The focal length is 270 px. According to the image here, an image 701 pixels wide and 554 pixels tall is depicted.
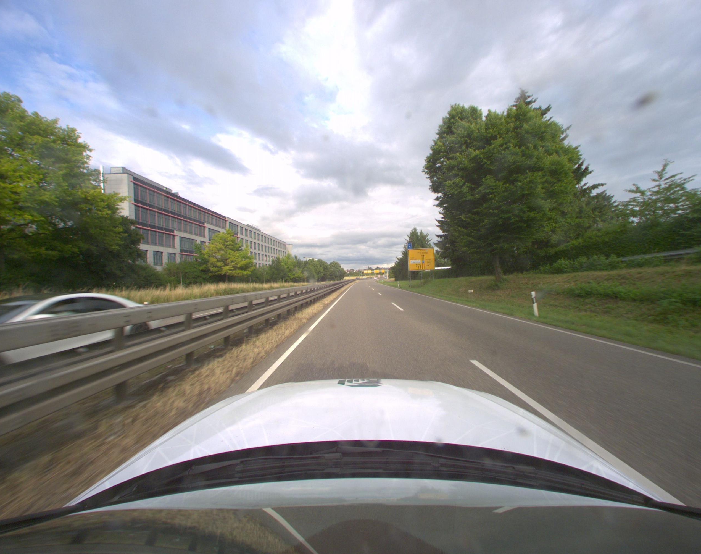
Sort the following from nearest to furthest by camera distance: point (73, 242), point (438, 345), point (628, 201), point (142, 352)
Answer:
point (142, 352) < point (438, 345) < point (628, 201) < point (73, 242)

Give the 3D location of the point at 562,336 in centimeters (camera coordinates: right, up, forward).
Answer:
(528, -146, 654)

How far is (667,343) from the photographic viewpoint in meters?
5.87

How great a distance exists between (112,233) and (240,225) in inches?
2318

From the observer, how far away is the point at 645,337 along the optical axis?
5926mm

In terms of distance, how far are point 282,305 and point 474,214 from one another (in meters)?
18.1

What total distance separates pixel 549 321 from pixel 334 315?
25.1ft

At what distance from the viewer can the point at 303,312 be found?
12.0 metres

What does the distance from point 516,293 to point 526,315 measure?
7.82 metres

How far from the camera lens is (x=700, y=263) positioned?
9.55 metres

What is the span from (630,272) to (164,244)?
5946 cm

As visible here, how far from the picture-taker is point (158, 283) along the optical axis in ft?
113

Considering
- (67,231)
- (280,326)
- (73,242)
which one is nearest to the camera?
(280,326)

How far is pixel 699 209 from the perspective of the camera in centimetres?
1318

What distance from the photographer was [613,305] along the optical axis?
10415mm

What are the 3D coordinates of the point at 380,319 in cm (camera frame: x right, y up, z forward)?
(112, -155, 983)

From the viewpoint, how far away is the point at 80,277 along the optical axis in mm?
23332

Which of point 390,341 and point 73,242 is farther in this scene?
point 73,242

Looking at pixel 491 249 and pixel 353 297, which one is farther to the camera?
pixel 353 297

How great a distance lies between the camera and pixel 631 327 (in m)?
7.72

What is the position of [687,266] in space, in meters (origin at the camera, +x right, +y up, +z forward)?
(12.69, 0.39, 9.77)

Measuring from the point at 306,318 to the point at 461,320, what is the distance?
18.3 ft

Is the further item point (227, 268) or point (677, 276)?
point (227, 268)
